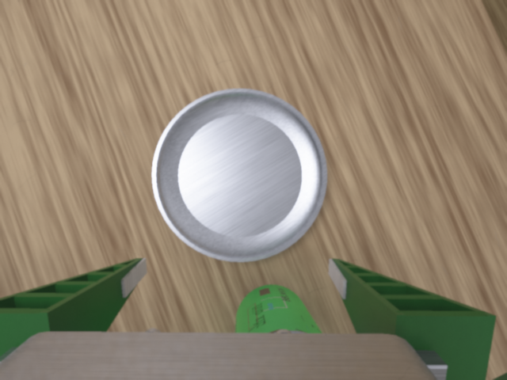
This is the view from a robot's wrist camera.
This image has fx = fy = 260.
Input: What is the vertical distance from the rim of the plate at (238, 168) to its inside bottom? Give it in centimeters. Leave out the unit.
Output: 1.2
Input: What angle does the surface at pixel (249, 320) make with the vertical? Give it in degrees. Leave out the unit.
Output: 0
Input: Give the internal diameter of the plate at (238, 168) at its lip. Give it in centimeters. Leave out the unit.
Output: 17.1
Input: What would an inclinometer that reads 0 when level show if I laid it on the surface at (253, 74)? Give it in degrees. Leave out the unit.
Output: 0
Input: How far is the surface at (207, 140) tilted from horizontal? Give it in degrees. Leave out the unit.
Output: 0
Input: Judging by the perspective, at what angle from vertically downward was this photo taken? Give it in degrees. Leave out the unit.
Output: 5
